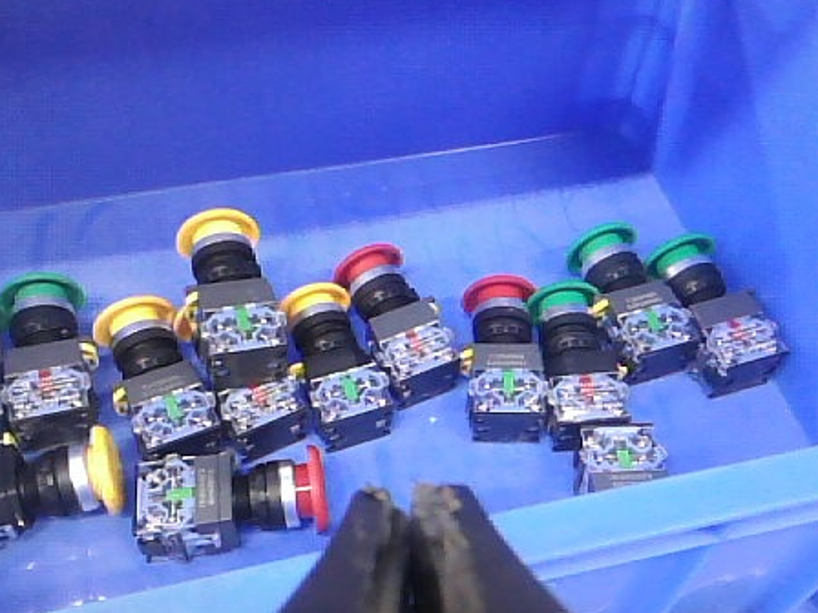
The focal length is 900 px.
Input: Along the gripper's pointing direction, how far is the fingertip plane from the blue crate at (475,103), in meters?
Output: 0.425 meters.
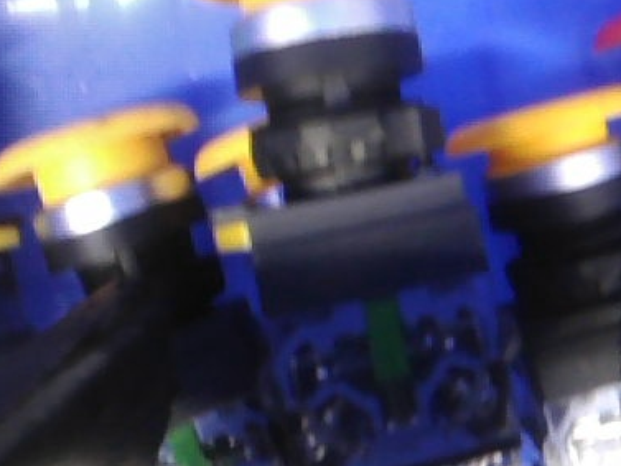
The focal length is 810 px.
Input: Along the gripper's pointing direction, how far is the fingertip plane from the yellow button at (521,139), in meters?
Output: 0.037 meters.
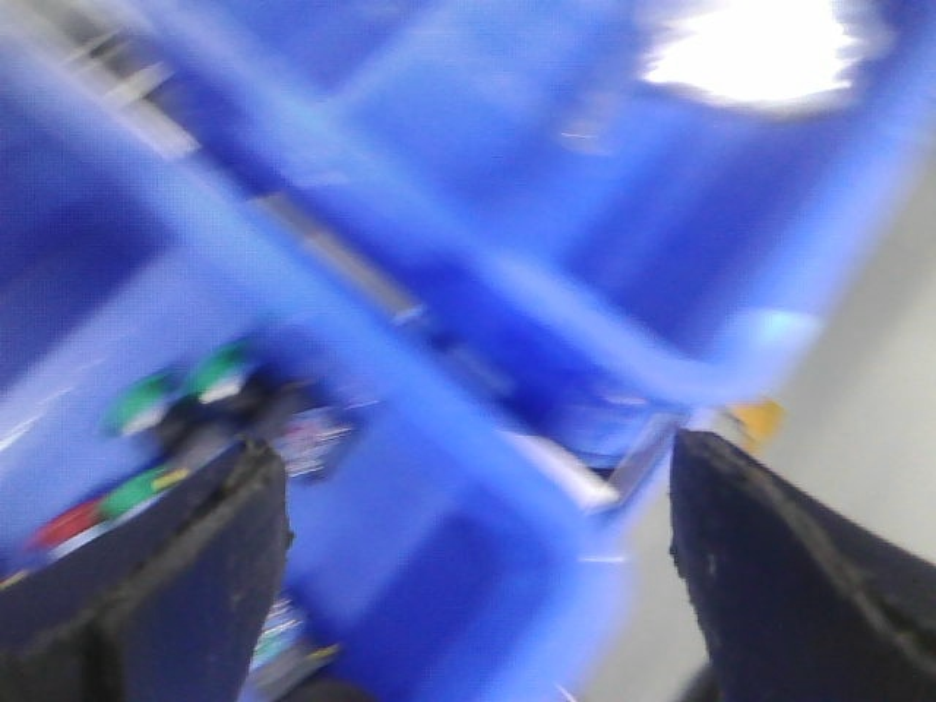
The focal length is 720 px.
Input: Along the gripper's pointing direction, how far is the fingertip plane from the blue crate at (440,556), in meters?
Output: 0.196 meters.
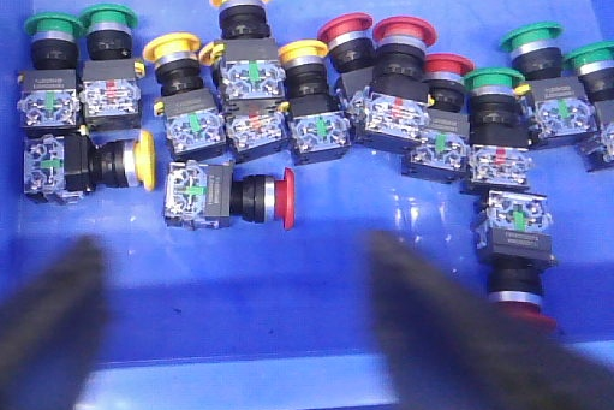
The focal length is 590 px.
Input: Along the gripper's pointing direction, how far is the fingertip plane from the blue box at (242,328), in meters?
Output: 0.189 meters.
